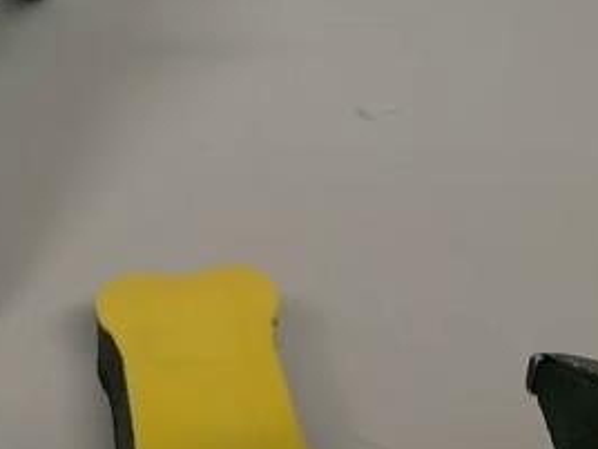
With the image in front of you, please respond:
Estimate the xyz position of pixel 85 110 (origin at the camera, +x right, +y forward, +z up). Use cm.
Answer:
(-5.6, 22.9, 3.0)

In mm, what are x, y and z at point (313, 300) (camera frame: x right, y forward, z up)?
(3, 199, -17)

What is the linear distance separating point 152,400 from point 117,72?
0.112 m

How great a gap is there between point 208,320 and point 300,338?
2.6 centimetres

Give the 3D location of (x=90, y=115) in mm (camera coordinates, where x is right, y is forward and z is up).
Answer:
(-54, 228, 29)

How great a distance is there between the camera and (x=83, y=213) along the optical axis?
0.682 feet

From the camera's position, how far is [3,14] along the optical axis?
246 mm

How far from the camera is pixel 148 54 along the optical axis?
24.4 cm

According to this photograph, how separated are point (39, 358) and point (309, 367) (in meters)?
0.057

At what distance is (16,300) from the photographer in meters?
0.190

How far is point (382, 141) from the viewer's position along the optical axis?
0.239 metres

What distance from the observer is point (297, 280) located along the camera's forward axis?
0.662 feet

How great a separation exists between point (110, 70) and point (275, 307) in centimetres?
9.5

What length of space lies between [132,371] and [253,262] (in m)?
0.051

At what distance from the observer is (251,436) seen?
15.5cm

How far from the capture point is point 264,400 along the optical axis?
6.33 inches

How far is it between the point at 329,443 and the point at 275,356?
0.072ft

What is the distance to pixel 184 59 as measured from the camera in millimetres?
246
